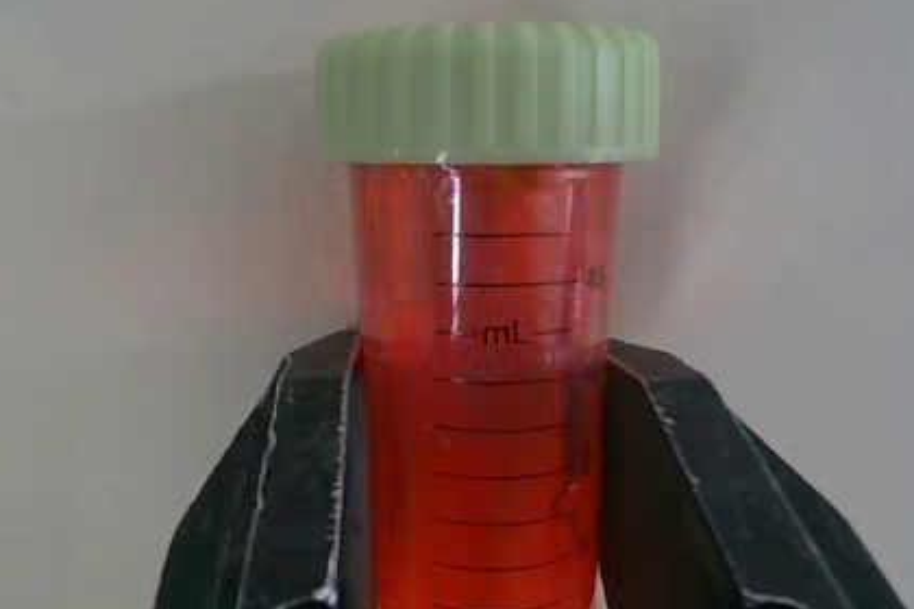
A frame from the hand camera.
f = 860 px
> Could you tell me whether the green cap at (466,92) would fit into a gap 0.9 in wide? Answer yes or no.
yes
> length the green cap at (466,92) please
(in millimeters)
33
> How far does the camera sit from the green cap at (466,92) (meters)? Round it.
0.08
